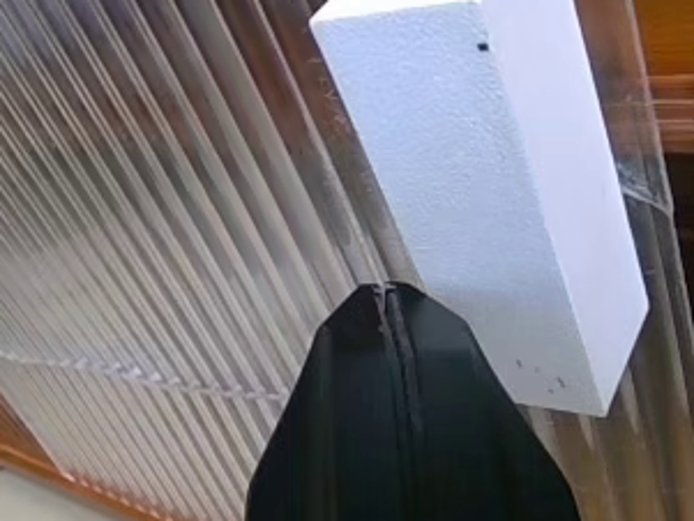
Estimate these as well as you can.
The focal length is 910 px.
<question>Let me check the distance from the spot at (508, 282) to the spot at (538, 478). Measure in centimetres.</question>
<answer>2.4</answer>
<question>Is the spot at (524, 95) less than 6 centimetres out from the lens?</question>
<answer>Nope.</answer>
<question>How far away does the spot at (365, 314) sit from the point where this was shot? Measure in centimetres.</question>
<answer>9.8</answer>
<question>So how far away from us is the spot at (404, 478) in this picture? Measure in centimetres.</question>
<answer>7.5</answer>
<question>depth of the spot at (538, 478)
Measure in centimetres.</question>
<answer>7.8</answer>
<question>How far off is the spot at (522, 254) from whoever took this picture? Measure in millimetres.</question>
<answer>91</answer>
